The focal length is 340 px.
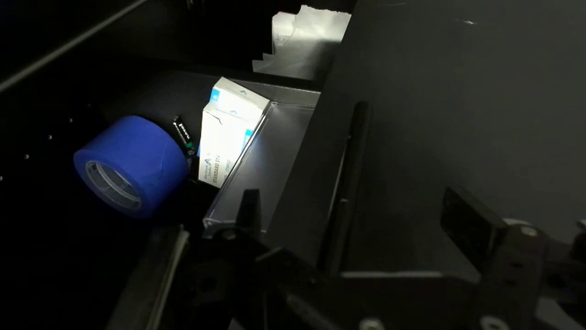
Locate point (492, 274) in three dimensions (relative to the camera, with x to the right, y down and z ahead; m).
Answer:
(0.052, 0.028, 0.087)

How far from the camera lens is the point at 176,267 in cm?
9.7

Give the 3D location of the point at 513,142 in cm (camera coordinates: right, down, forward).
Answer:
(15.3, -1.7, 23.3)

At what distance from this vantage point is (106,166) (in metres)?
0.400

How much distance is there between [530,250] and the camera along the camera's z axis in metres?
0.104

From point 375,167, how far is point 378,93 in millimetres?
76

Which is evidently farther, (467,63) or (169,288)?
(467,63)

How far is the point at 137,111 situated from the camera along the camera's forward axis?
0.424m

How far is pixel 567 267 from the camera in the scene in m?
0.111

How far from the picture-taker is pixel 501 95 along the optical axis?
0.263 metres

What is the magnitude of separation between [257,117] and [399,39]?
0.506 feet

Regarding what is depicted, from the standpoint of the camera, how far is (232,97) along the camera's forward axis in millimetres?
338

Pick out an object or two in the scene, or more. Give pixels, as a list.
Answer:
- clear tray (283, 137)

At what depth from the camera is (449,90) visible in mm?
269

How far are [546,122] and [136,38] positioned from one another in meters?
0.530

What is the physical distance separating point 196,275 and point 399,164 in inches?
6.32

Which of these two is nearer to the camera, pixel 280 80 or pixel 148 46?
pixel 280 80

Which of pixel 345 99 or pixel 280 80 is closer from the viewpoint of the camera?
pixel 345 99
